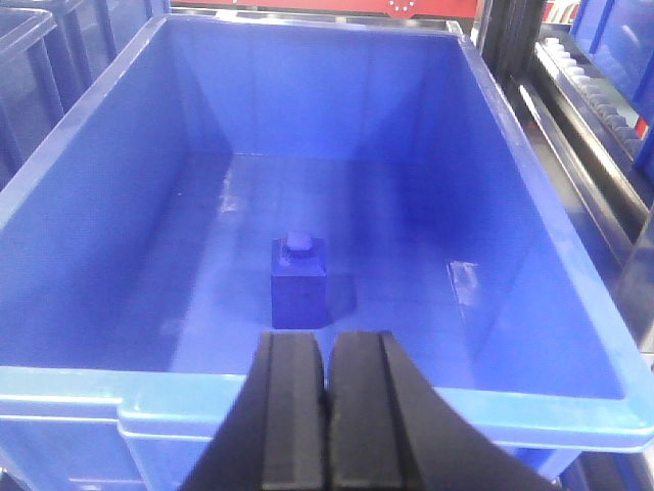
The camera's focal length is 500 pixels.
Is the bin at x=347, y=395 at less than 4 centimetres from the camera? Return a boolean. False
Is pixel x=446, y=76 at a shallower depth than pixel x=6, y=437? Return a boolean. False
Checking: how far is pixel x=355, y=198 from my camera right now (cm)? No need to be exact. 60 centimetres
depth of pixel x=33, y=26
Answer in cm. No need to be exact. 55 centimetres
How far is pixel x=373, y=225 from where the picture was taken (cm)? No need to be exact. 56 centimetres
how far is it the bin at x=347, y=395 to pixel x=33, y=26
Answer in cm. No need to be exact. 62 centimetres
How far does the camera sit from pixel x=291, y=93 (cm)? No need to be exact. 61 centimetres
